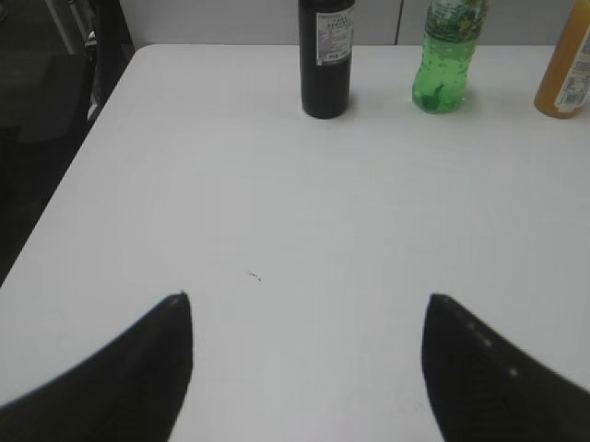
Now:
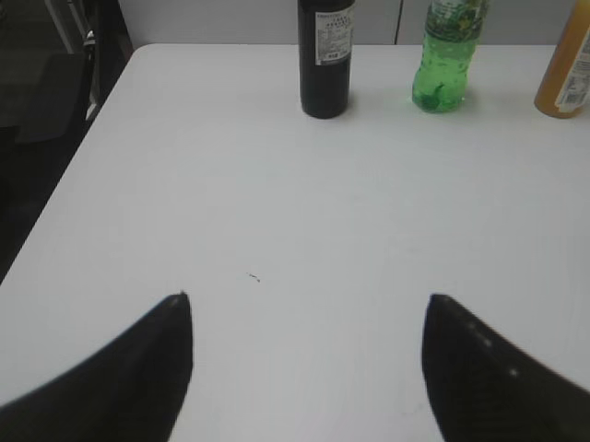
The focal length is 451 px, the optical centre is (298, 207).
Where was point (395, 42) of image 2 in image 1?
[395, 43]
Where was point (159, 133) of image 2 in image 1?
[160, 134]
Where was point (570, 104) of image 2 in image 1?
[569, 104]
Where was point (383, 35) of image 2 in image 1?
[384, 35]
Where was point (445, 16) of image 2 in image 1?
[445, 16]
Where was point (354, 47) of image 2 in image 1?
[354, 48]
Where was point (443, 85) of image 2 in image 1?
[444, 85]
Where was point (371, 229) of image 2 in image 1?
[371, 229]
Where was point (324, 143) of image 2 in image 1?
[325, 143]
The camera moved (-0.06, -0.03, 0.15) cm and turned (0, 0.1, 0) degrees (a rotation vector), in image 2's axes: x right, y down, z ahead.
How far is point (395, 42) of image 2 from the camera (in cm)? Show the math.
In image 1: (395, 43)
Lens distortion: small
Without the rotation = (395, 43) rotated by (0, -0.1, 0) degrees = (394, 43)
Shift in x = 394 - 395 = -1 px, too small to triangulate
Depth by eye ≈ 65.2 cm
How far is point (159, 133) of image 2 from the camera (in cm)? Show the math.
In image 1: (160, 134)
Lens distortion: small
Without the rotation = (160, 134) rotated by (0, -0.1, 0) degrees = (159, 134)
Shift in y = 134 - 133 = 1 px, too small to triangulate
Depth by eye ≈ 52.6 cm
